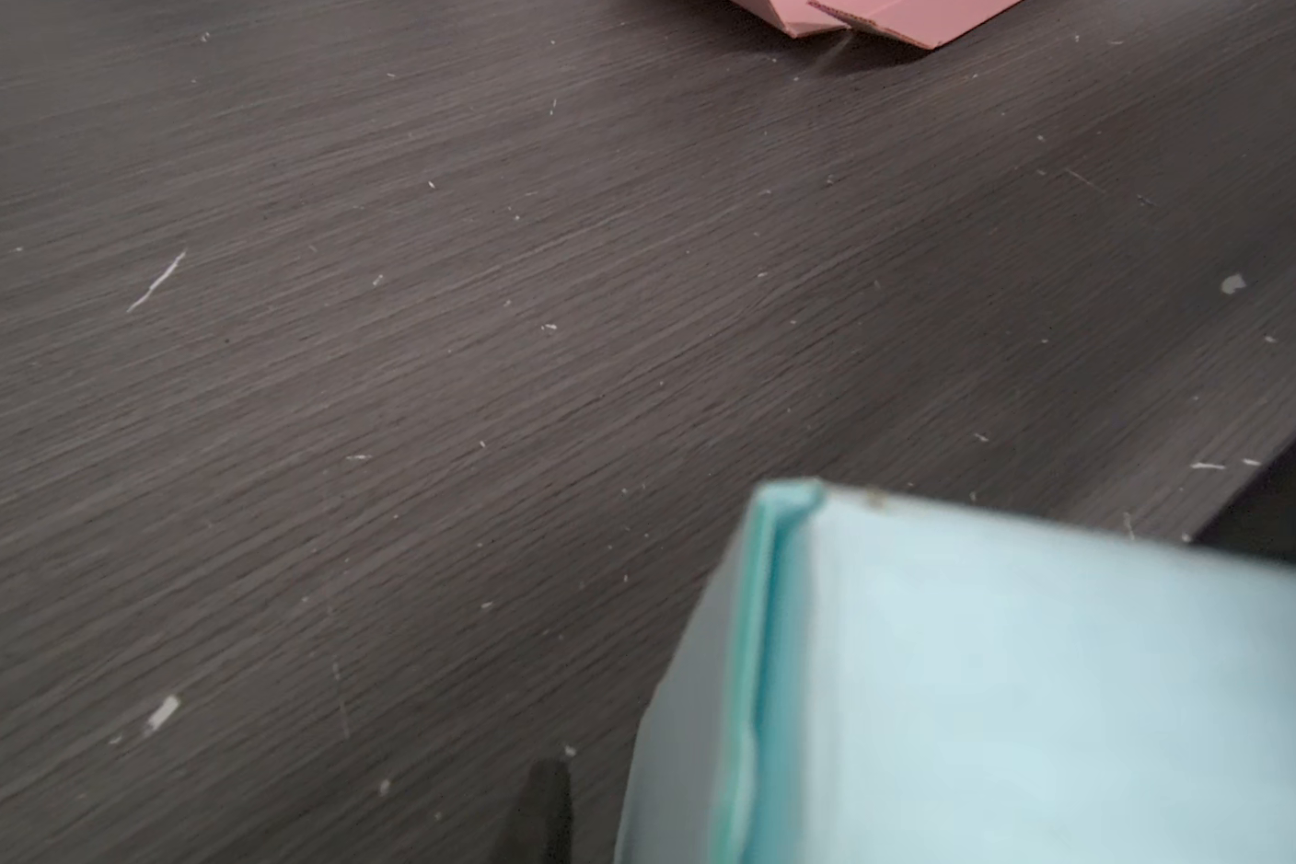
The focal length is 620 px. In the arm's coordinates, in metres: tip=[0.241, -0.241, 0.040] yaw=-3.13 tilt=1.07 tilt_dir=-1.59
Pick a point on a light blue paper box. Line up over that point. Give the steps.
Light blue paper box: at (1167, 751)
Spot straight below the gripper: (608, 820)
Gap right in the image ≈ 0.043 m
Gap up in the image ≈ -0.002 m
Image right, in the arm's axes = (cos(yaw), sin(yaw)) = (cos(-3.13), sin(-3.13)) = (-1.000, -0.012)
Image up, in the arm's axes = (-sin(yaw), cos(yaw)) = (0.012, -1.000)
Move = gap right × image right + gap up × image up = 0.043 × (-1.000, -0.012) + (-0.002) × (0.012, -1.000) = (-0.043, 0.001) m
Target = tip + move = (0.241, -0.241) + (-0.043, 0.001) = (0.198, -0.240) m
Length of the move = √((-0.043)² + 0.001²) = 0.043 m
Already lined up (within 0.02 m)? 0.043 ≥ 0.02, so no
